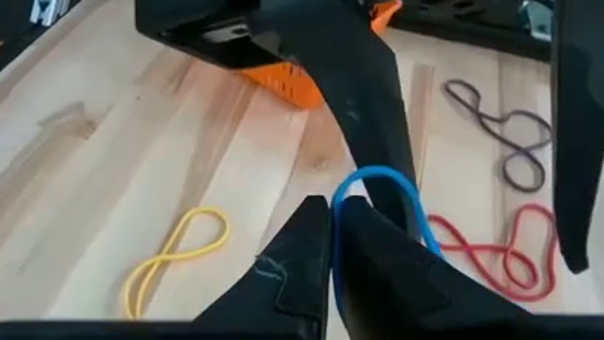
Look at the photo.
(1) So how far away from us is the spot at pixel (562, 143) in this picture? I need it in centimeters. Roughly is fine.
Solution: The spot at pixel (562, 143) sits about 11 centimeters away.
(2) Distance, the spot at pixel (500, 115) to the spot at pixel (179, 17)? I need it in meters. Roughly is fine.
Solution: About 0.31 meters apart.
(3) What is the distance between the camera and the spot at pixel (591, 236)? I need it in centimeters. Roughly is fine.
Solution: Depth: 31 centimeters.
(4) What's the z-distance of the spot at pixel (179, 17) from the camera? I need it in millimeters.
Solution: Close to 137 millimeters.
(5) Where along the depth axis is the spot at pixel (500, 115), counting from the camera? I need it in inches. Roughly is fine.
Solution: Somewhere near 15 inches.
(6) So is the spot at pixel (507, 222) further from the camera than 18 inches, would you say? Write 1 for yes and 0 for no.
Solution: 0
